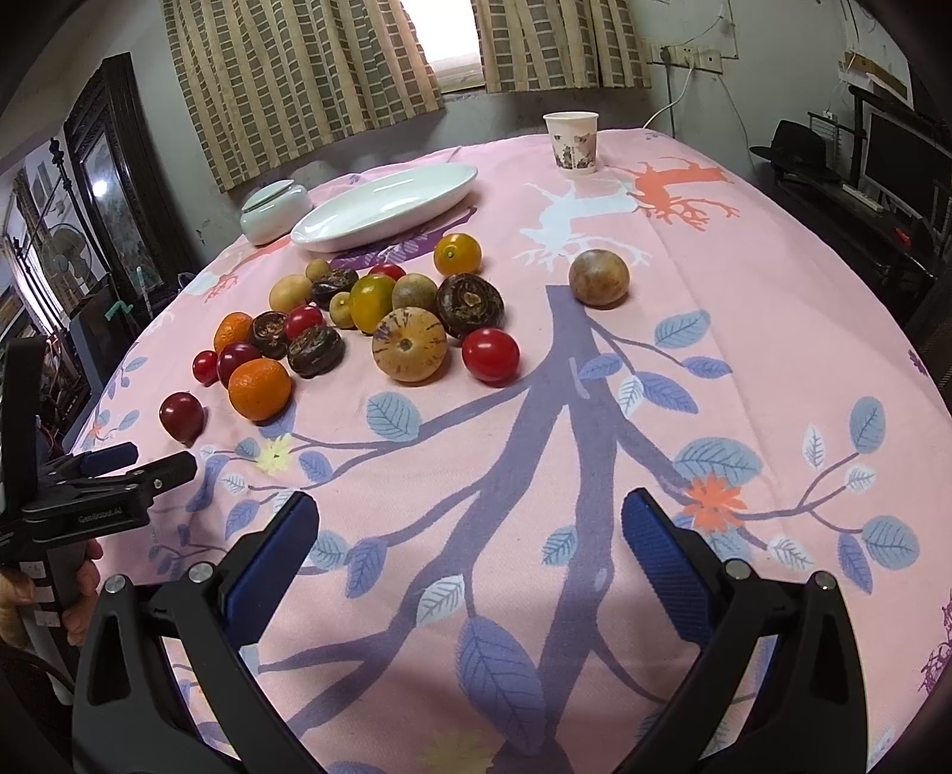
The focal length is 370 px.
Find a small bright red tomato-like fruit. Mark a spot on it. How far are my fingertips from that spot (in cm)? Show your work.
Where the fingertips would meet: at (474, 490), depth ≈ 12.9 cm
Small bright red tomato-like fruit: at (491, 353), depth ≈ 18.5 cm
Ahead = object depth - fingertip depth = 18.5 - 12.9 = 5.6 cm
Right of the fingertips ≈ 0.9 cm
Down from the fingertips ≈ -5.5 cm
Distance = √(ahead² + right² + down²) = √(5.6² + 0.9² + (-5.5)²) = 7.9 cm
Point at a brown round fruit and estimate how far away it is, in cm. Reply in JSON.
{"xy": [600, 278], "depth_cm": 20.7}
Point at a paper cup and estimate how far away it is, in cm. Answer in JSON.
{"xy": [573, 130], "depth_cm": 35.6}
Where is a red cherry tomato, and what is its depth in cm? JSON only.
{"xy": [391, 267], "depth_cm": 27.2}
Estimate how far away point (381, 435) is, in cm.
19.0
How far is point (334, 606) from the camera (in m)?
0.127
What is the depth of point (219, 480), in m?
0.177
